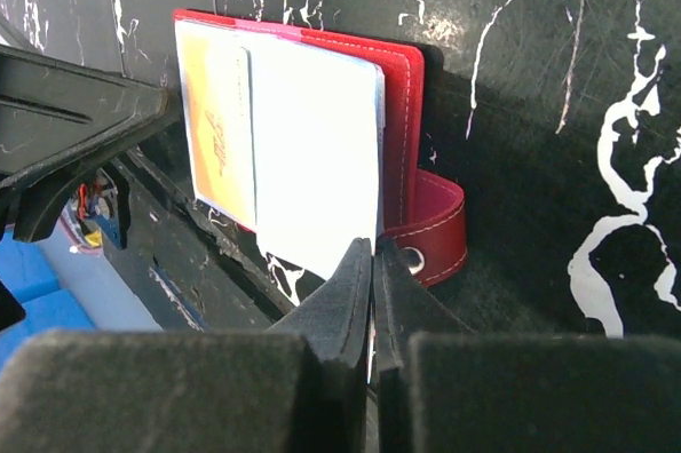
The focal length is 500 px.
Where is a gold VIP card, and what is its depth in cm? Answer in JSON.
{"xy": [215, 58], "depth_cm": 22.0}
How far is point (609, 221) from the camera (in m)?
0.133
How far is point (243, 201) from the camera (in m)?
0.237
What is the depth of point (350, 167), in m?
0.177
